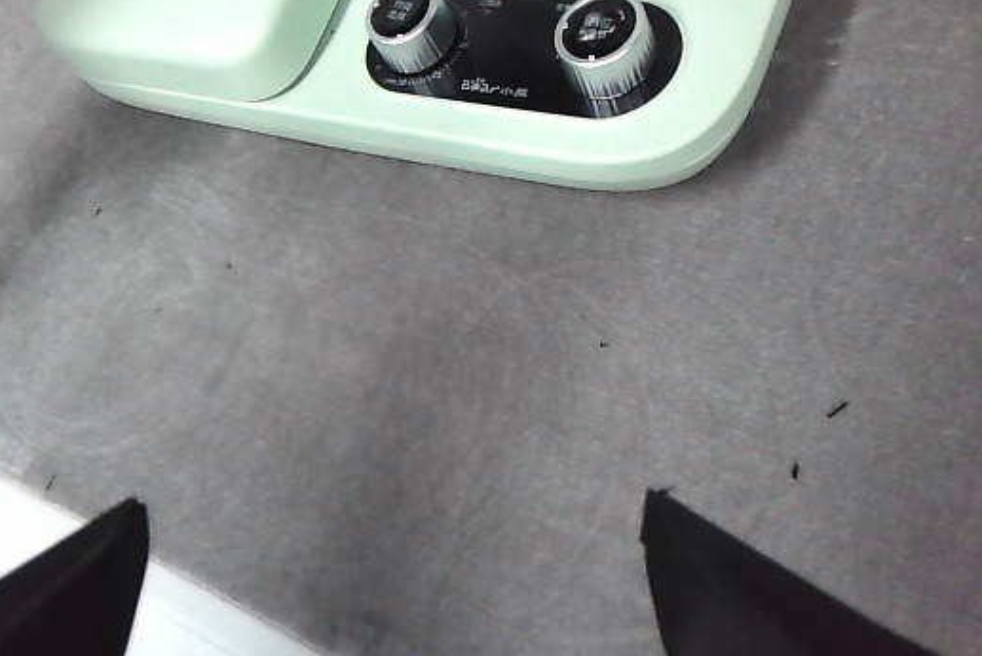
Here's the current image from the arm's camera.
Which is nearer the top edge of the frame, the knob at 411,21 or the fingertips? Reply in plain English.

The knob at 411,21 is nearer the top of the frame than the fingertips.

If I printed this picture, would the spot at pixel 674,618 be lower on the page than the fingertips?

Yes.

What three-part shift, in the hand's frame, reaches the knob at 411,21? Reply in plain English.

To land the fingertips on the knob at 411,21, translate the gripper 0.8 cm to the right, 5.8 cm up and 26.3 cm forward.

